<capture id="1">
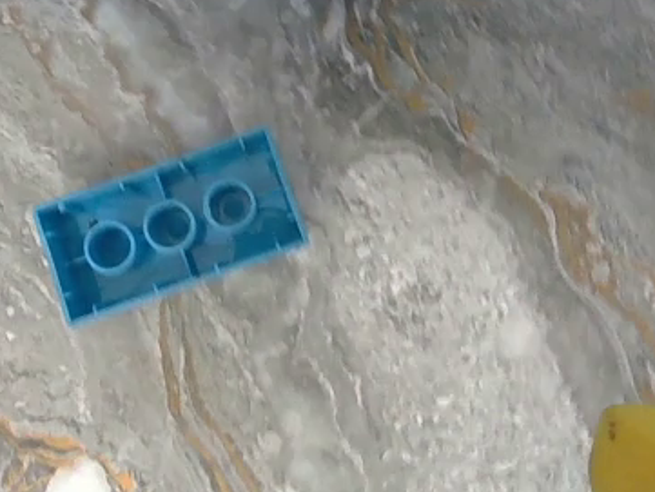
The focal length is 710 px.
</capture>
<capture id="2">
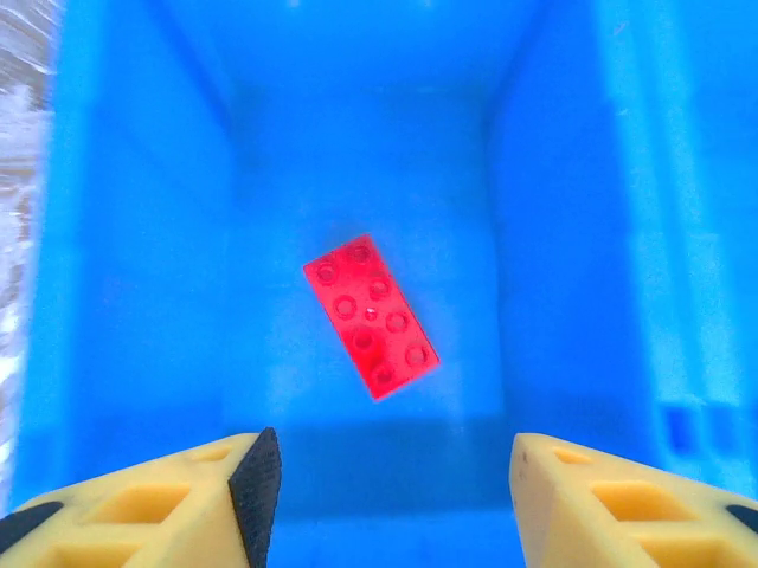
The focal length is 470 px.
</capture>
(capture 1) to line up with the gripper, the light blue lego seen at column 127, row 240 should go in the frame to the right.
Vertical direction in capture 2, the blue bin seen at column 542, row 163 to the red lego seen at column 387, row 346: down.
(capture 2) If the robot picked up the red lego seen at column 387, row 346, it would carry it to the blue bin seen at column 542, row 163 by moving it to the right in the frame.
